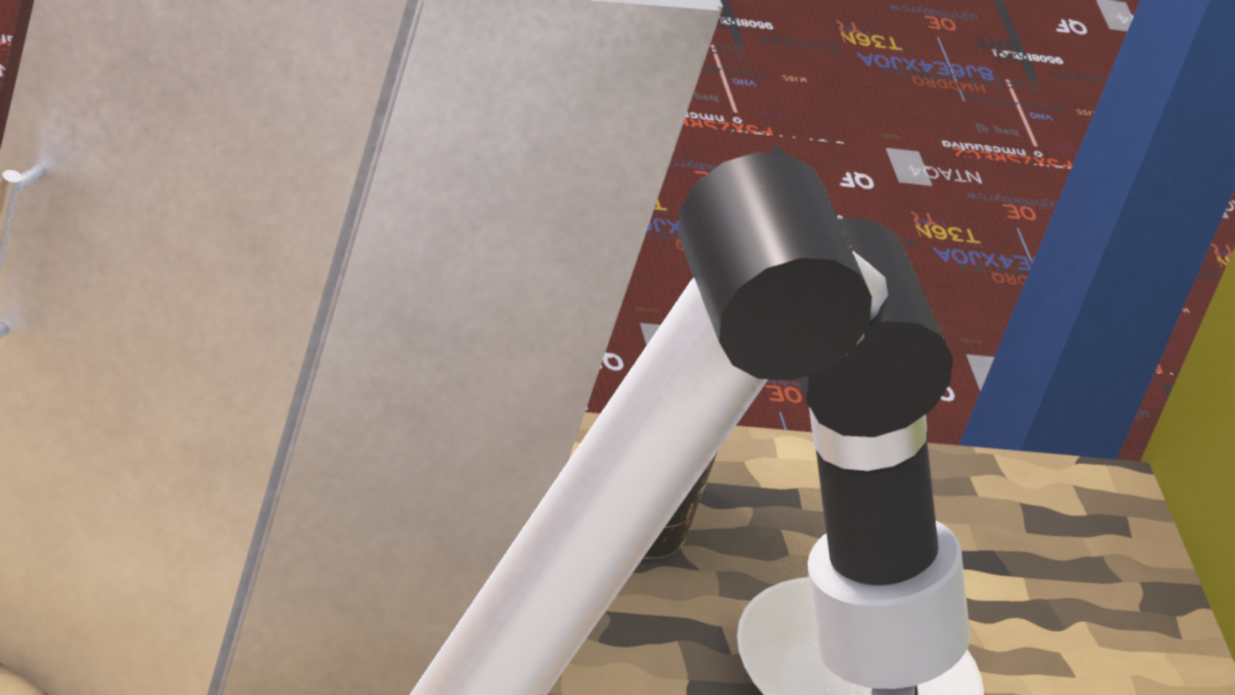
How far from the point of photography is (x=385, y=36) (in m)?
2.332

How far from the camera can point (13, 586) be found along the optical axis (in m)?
2.659

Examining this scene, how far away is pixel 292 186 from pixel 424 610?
1.080 feet

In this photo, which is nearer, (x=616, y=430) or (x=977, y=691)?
(x=616, y=430)

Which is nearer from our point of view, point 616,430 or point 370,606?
point 616,430

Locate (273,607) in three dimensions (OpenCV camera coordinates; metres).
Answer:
(-0.204, 0.154, 2.584)

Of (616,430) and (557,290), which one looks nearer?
(616,430)

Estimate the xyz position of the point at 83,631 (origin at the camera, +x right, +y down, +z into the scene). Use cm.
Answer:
(-32.4, 17.2, 264.4)

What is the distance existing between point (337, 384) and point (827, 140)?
2.493 metres

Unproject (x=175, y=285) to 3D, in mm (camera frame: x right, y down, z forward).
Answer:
(-252, -35, 2487)

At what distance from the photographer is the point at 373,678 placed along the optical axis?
264.5 centimetres

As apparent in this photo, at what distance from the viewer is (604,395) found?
444.4cm

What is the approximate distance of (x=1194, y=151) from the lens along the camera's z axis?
390.6 cm

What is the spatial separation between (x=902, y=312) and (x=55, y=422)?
604 millimetres

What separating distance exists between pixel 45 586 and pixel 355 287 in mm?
337

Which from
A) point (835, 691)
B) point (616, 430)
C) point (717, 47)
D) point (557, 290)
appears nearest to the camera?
point (616, 430)

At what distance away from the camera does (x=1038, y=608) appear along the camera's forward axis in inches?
118.95

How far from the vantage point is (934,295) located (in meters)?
4.746

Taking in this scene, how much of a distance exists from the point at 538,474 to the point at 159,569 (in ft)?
0.765

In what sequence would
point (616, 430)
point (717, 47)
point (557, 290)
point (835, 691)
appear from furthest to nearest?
point (717, 47) → point (835, 691) → point (557, 290) → point (616, 430)

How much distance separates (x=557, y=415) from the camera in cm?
254.2

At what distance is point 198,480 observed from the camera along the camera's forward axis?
254.1cm

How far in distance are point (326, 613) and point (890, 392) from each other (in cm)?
49.4
